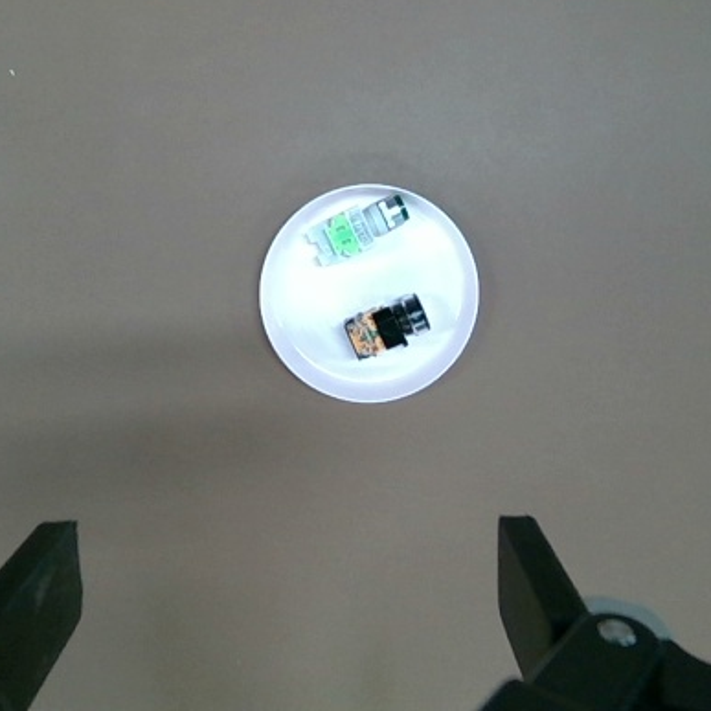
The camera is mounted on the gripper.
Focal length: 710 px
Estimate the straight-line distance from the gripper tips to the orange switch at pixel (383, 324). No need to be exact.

about 43 centimetres

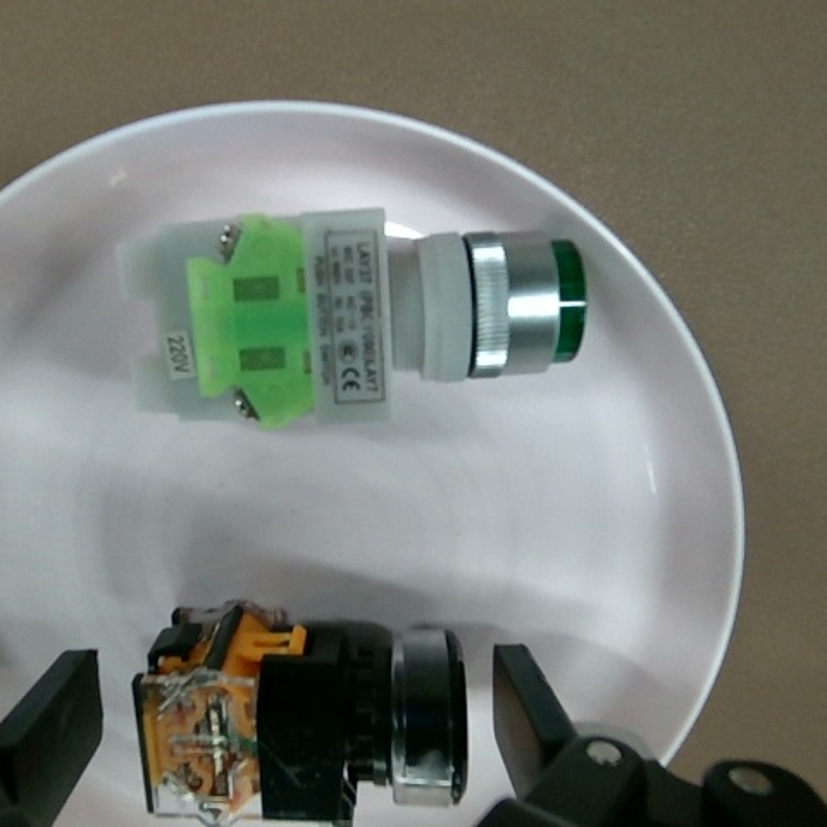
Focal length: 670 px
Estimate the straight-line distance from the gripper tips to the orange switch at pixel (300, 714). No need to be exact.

about 3 centimetres

